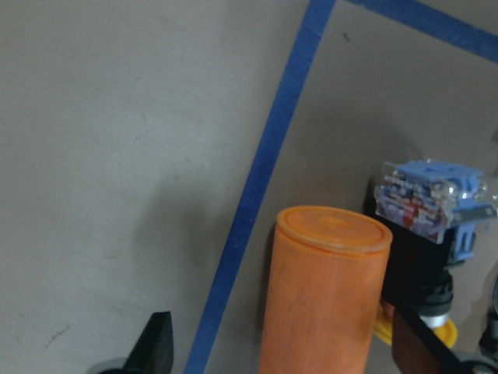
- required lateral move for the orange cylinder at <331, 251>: Right.
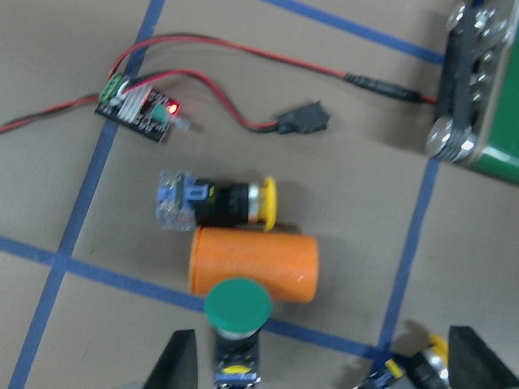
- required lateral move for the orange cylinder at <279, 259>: Left.
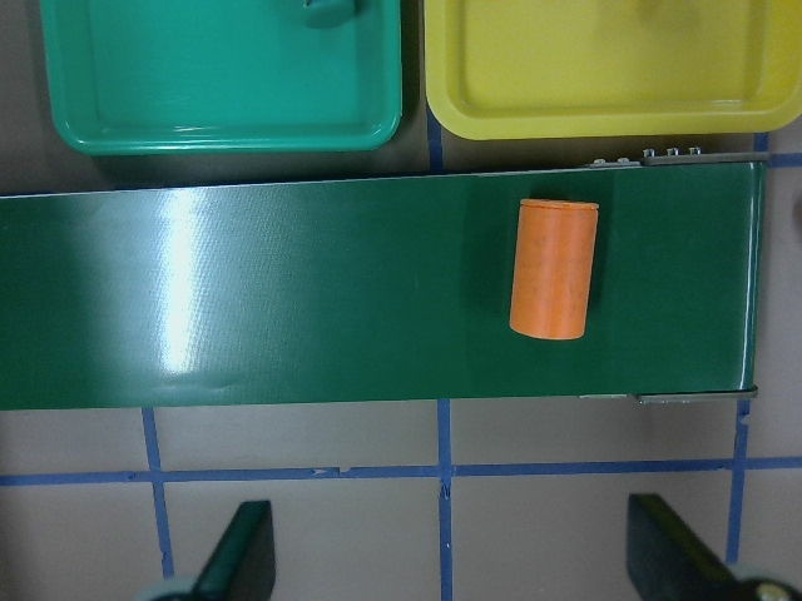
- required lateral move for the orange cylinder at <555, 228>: Right.
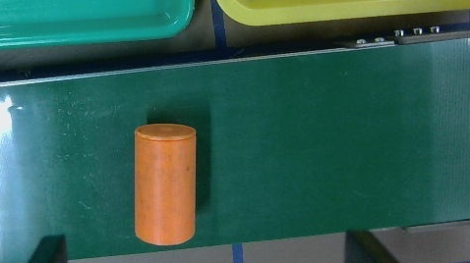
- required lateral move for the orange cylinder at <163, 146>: Left.
